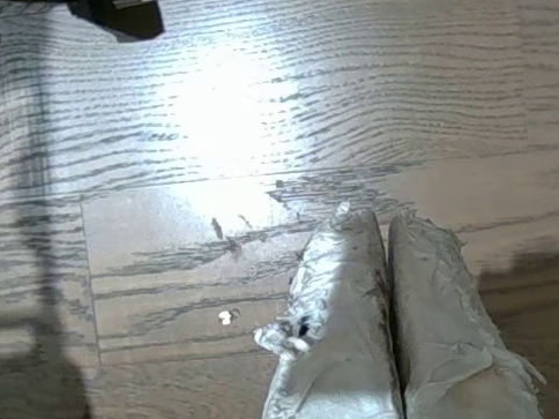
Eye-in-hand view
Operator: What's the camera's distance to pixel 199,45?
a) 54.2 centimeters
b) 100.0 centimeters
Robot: a
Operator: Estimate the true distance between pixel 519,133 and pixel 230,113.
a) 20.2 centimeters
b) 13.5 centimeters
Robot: a
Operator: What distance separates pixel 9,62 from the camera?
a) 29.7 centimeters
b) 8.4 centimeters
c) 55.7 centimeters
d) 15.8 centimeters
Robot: c
